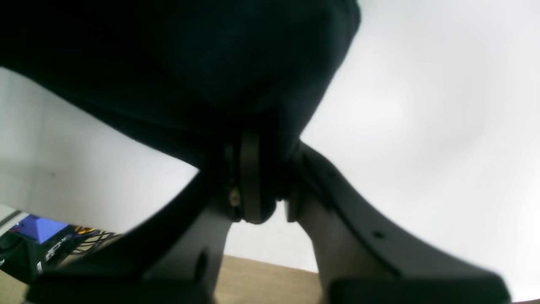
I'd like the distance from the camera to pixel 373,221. 6.2 centimeters
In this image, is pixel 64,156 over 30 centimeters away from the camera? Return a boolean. False
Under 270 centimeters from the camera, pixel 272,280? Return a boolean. True
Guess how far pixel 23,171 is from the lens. 14.8 centimeters
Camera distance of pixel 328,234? 7.1 centimeters
